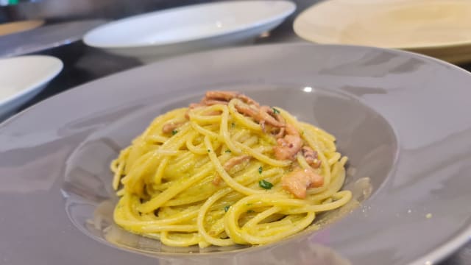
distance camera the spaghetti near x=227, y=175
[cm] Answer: 31.6 centimetres from the camera.
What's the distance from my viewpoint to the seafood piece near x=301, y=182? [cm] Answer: The camera is 30.8 centimetres from the seafood piece near x=301, y=182.
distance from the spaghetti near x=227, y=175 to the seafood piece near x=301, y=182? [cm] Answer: It comes to 3.2 centimetres.
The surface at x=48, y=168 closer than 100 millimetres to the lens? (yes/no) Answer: No.
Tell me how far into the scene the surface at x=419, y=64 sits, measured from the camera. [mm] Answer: It's roughly 337 millimetres from the lens.
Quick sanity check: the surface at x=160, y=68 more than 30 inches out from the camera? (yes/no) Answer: No.
